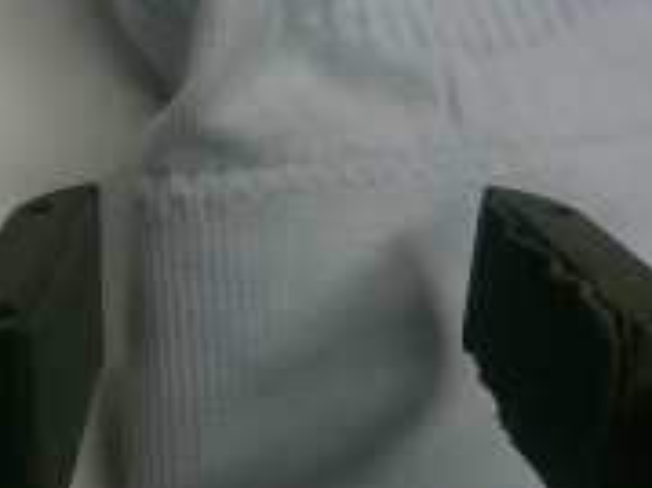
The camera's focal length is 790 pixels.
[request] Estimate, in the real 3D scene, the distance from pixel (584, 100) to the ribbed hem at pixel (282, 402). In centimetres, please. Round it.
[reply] About 10 cm, straight-line.
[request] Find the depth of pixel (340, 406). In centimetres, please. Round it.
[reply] I'd say 11 cm.
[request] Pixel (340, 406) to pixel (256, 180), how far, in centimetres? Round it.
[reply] Best guess: 3 cm.
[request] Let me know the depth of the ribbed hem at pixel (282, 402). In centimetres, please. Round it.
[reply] Around 10 cm.
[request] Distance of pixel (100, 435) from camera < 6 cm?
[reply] No.
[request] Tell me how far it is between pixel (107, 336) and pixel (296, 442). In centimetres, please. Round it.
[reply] Around 3 cm.
